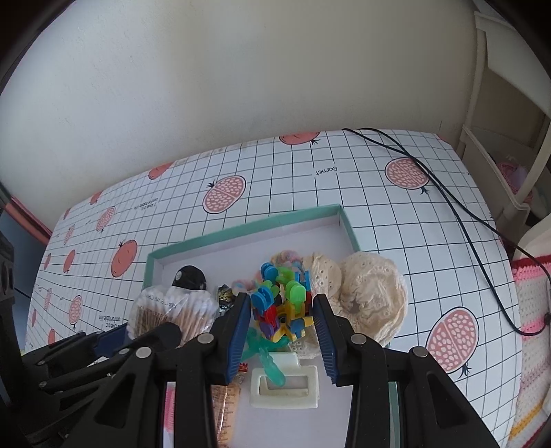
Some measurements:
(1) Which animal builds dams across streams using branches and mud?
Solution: Beavers build dams across streams using branches and mud.
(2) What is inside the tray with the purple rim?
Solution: The tray's rim is green, not purple
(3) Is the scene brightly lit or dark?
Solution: Fairly bright, with dark corners
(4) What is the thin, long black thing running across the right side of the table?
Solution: It is a black cable.
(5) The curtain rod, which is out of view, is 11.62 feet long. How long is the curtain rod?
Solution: The curtain rod is 11.62 feet long.
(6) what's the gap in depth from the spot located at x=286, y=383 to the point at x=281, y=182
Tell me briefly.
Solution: By about 14.4 centimeters.
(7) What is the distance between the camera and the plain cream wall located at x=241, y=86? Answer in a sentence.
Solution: It's about 29.7 centimeters away.
